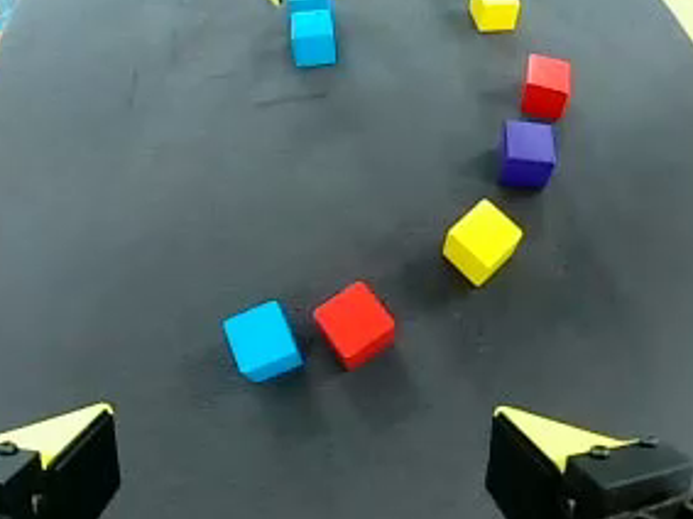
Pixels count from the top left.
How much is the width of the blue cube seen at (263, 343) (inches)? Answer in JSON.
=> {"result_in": 1.2}
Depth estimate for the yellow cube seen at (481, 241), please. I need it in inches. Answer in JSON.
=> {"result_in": 10.3}
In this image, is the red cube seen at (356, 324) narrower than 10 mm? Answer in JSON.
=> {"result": false}
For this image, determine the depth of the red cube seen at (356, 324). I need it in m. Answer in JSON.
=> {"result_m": 0.251}
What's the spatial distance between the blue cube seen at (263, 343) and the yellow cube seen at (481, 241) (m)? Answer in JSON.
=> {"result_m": 0.125}
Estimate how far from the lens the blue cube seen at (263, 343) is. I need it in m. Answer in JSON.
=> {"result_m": 0.253}
